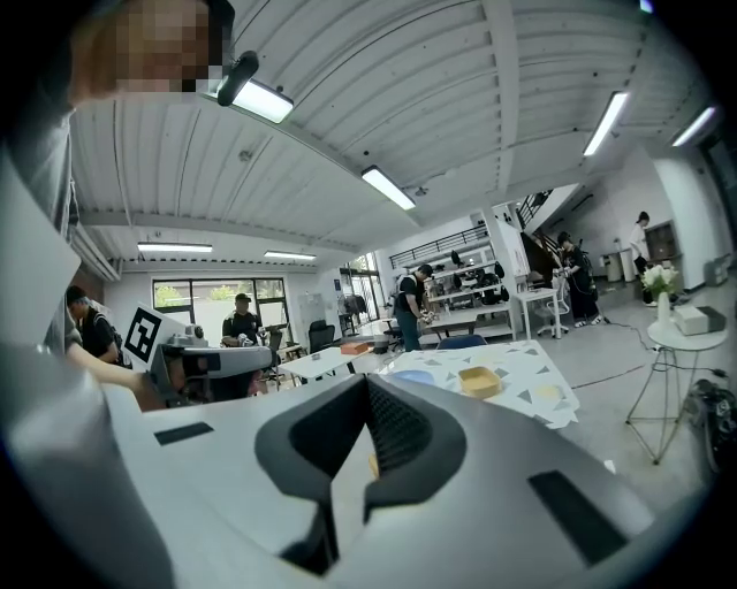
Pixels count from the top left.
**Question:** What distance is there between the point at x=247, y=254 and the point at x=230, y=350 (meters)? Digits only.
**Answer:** 4.51

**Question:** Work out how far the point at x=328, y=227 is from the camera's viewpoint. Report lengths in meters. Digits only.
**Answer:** 3.38

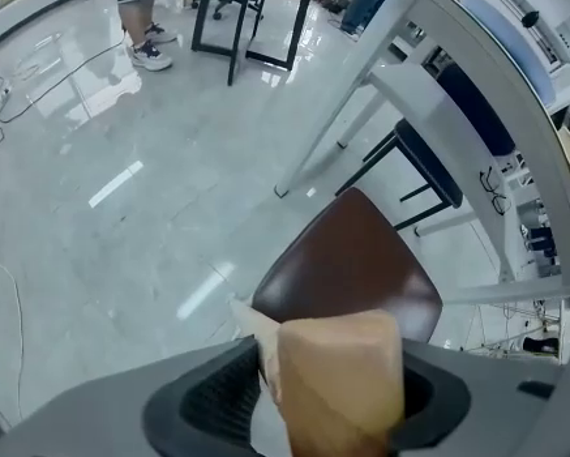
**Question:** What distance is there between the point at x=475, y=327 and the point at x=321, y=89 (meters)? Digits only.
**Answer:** 2.05

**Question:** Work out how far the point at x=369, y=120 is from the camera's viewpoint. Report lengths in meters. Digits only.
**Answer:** 1.20

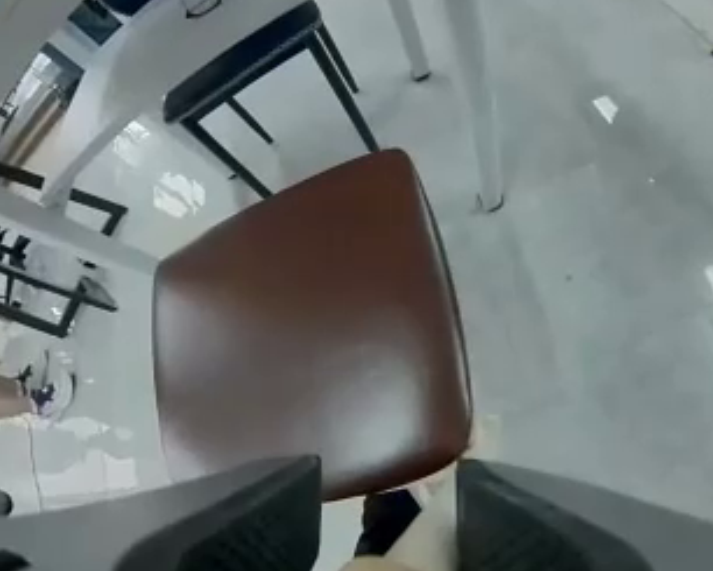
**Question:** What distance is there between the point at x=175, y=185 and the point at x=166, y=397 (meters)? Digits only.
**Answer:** 1.12

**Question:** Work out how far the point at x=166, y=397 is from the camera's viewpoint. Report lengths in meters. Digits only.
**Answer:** 0.42

